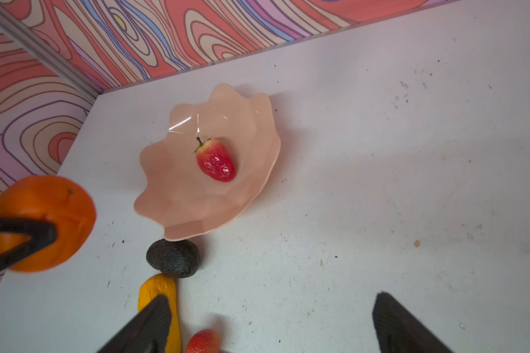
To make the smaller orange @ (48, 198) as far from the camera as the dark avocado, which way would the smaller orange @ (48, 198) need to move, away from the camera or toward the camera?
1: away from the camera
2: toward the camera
1
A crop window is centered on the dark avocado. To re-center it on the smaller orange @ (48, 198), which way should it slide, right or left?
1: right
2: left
2
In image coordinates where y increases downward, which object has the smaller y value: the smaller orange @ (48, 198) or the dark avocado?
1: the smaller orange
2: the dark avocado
1
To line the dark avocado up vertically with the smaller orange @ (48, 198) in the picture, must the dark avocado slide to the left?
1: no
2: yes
2
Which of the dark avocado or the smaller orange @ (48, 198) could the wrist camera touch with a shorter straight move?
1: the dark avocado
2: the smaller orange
2
